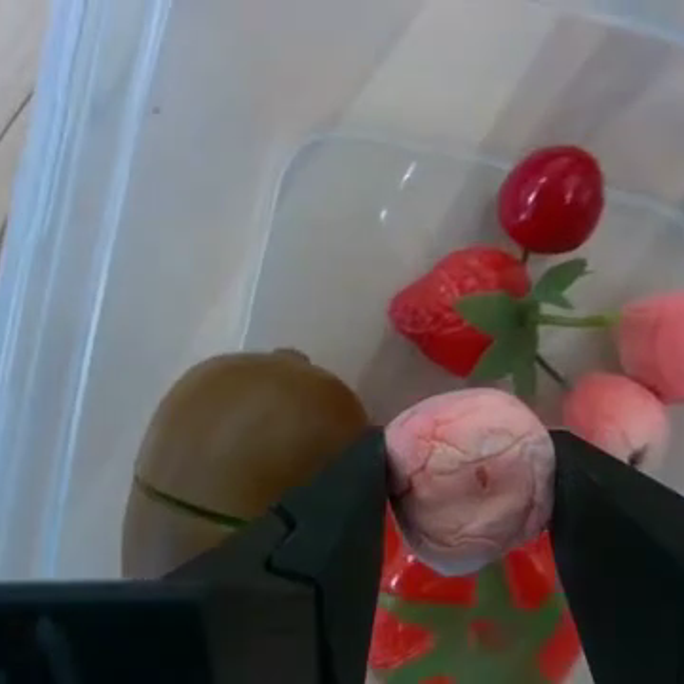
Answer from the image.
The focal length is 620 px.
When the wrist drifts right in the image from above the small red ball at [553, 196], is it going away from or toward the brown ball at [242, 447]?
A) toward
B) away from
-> B
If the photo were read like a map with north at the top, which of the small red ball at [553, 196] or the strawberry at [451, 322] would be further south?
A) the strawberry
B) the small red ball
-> A
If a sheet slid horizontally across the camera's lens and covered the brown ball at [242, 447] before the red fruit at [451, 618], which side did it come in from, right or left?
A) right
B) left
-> B
